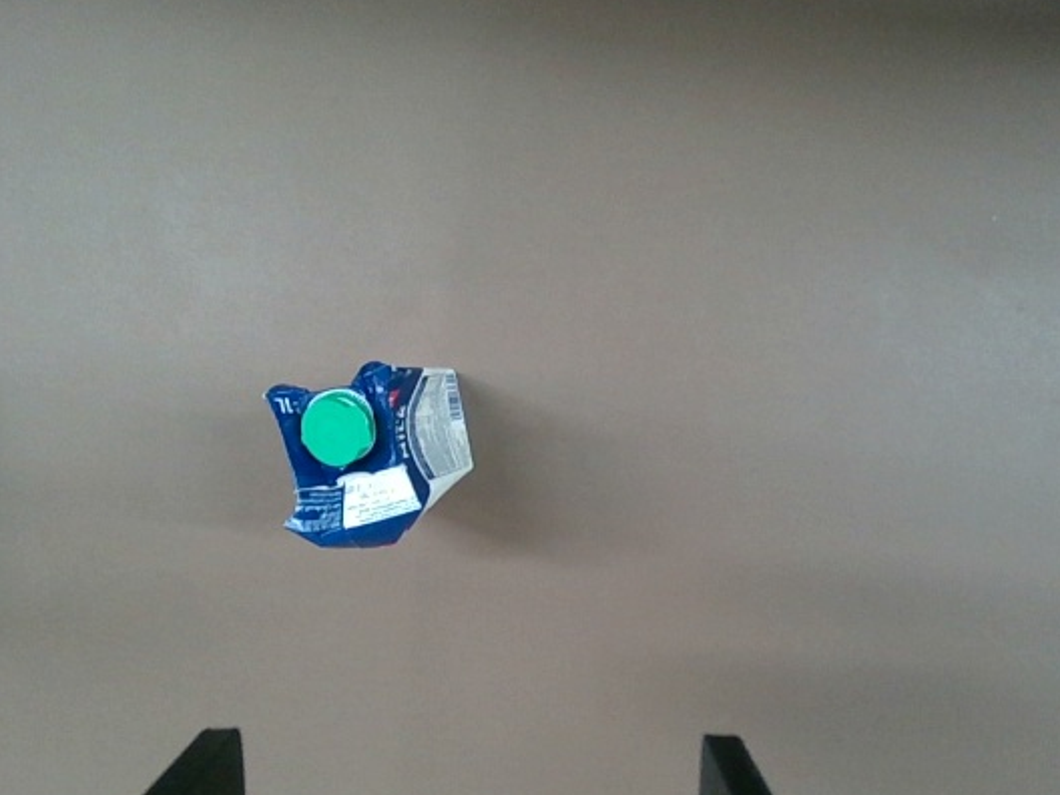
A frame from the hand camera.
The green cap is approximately 3 cm in width.
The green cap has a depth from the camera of 34 cm.
